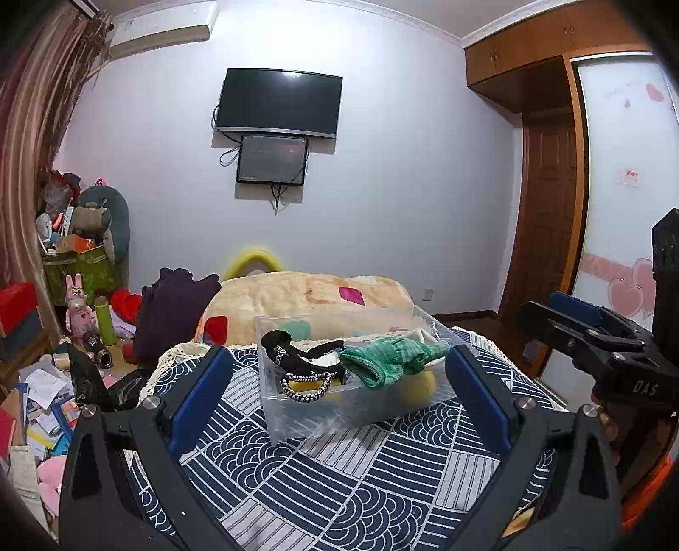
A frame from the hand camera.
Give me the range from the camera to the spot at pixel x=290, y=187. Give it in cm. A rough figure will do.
about 150 cm
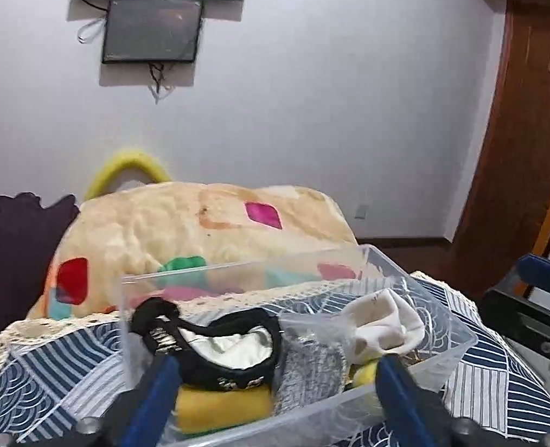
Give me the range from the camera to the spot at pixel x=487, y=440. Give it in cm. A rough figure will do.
about 6 cm
